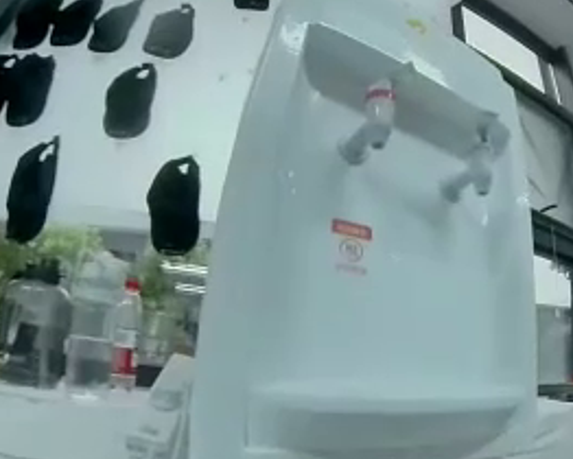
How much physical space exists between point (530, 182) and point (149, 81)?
1.461m

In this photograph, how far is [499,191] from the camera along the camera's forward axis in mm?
312

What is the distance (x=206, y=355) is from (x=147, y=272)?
0.751m

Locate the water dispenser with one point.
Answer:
(372, 197)

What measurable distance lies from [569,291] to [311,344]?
5.313 ft

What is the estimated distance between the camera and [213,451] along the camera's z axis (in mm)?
152

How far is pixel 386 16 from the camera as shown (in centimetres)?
30.9

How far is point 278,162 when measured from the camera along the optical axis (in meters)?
0.229

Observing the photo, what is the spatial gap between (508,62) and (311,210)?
202.5 cm

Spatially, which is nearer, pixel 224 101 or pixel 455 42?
pixel 455 42

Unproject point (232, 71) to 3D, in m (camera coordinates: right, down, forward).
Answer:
(-0.185, -0.509, 1.098)

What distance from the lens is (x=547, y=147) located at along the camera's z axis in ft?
4.331

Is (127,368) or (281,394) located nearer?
(281,394)

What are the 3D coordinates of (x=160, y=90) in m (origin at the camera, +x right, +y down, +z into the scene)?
(-0.386, -0.421, 1.031)

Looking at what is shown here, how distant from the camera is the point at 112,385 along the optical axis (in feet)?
1.937

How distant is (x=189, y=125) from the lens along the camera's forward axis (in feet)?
3.298

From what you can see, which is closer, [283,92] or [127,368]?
[283,92]

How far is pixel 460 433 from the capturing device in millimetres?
174
